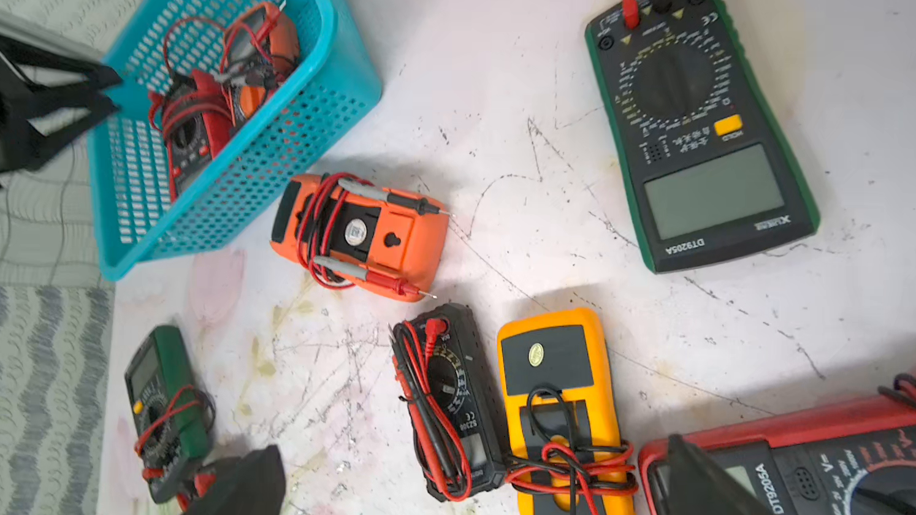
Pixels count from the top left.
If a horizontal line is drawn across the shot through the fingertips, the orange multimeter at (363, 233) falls above it.
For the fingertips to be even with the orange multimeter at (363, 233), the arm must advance 24.1 centimeters.
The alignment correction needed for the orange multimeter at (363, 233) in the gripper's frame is 8.7 centimeters to the left and 6.3 centimeters down.
